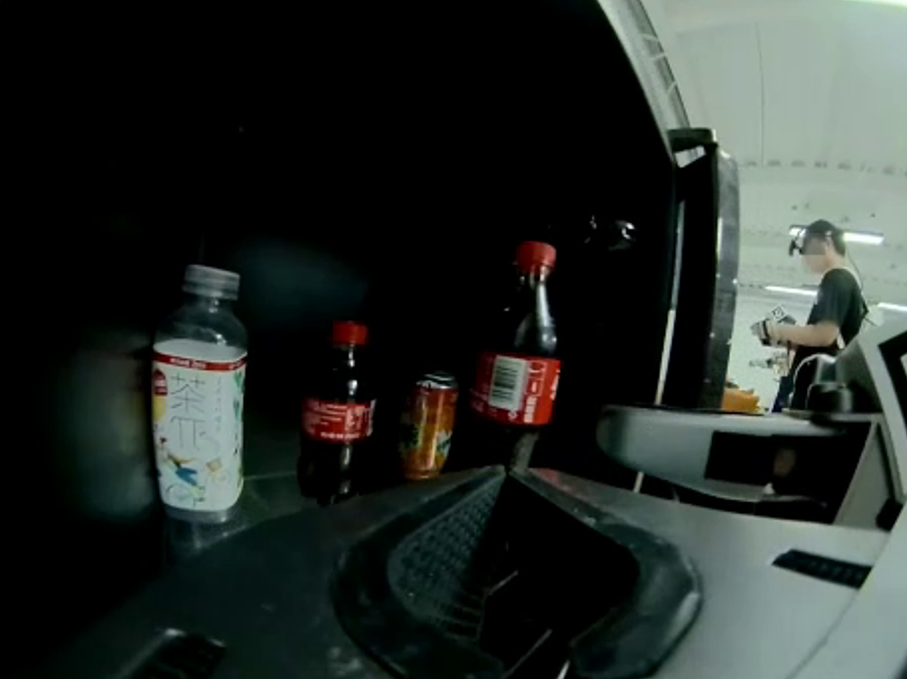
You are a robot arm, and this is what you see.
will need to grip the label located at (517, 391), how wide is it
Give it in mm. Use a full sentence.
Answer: Measured across, the label located at (517, 391) comes to 56 millimetres.
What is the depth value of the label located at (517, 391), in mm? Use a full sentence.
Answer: The label located at (517, 391) sits 200 millimetres from the camera.
